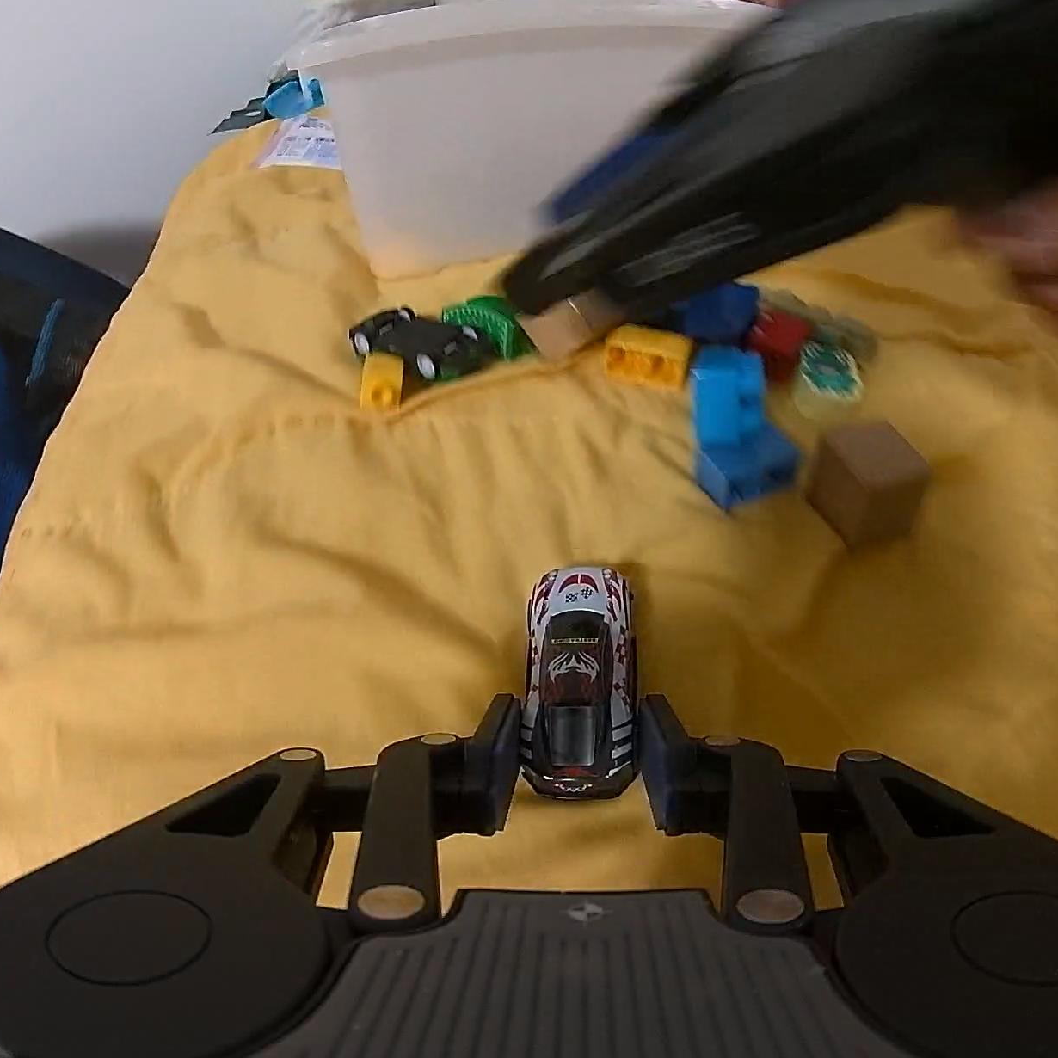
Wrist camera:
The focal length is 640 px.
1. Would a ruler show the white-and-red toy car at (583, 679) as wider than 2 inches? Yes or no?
No
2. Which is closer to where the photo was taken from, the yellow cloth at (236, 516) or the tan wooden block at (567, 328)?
The yellow cloth
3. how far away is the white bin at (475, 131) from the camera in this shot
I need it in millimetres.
247 millimetres
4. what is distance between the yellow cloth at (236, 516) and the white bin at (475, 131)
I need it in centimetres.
20.5 centimetres
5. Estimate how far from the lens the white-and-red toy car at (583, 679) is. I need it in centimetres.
14.8 centimetres
